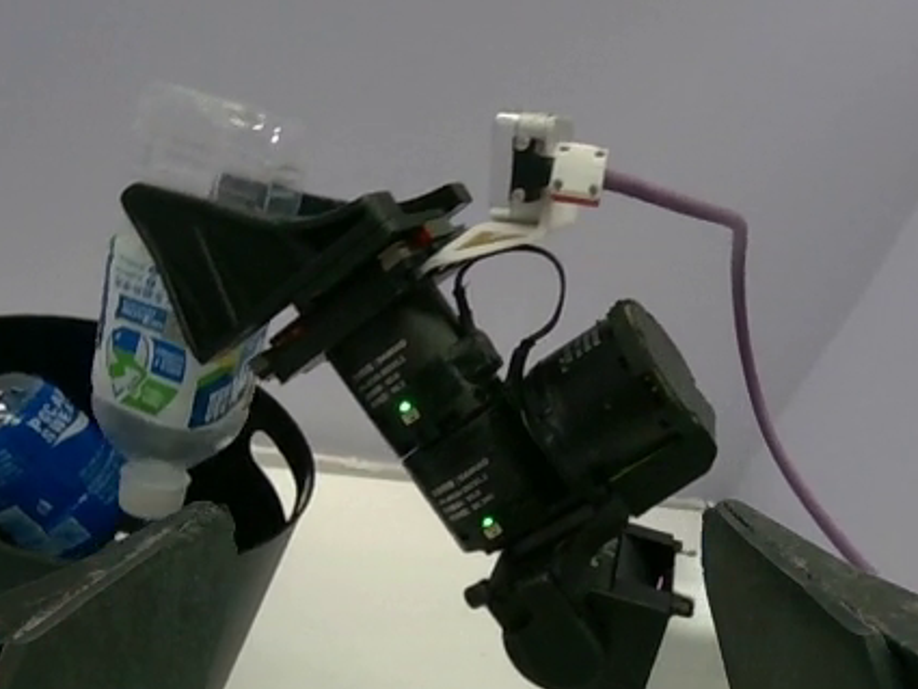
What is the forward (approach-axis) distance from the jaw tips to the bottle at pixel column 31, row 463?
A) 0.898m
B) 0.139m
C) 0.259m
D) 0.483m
B

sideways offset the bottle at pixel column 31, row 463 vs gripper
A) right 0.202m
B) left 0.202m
B

